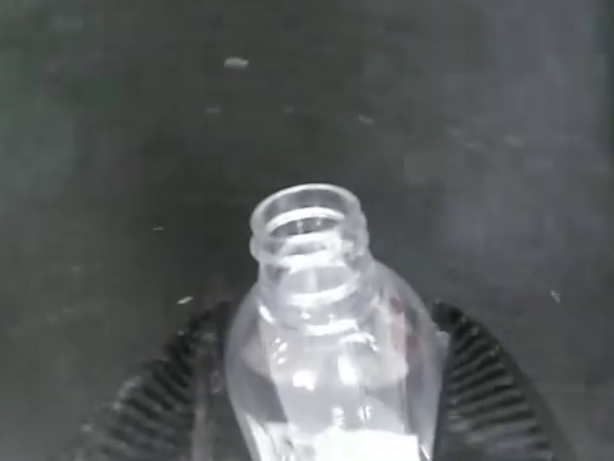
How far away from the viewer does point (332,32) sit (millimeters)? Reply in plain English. The photo places point (332,32) at a depth of 110 mm.
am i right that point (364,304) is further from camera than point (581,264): nope
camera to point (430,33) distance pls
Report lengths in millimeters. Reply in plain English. The distance between the lens and point (430,33) is 109 mm.
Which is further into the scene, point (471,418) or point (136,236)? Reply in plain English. Of point (471,418) and point (136,236), the camera is farther from point (136,236).
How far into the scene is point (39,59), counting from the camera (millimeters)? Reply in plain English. Along the camera's viewing axis, point (39,59) is 116 mm out.
